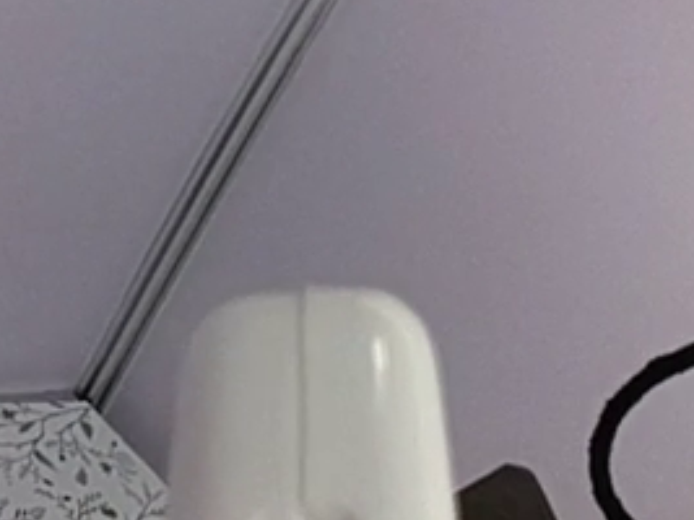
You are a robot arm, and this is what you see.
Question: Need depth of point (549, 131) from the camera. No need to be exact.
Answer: 31 inches.

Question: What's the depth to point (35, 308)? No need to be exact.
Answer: 33 inches.

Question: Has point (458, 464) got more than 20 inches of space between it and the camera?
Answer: Yes.

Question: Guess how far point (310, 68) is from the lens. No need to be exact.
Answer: 36 inches.

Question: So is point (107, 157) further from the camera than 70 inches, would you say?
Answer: No.

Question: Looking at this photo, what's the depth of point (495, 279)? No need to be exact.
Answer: 32 inches.

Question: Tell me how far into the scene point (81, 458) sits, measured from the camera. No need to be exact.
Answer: 33 inches.

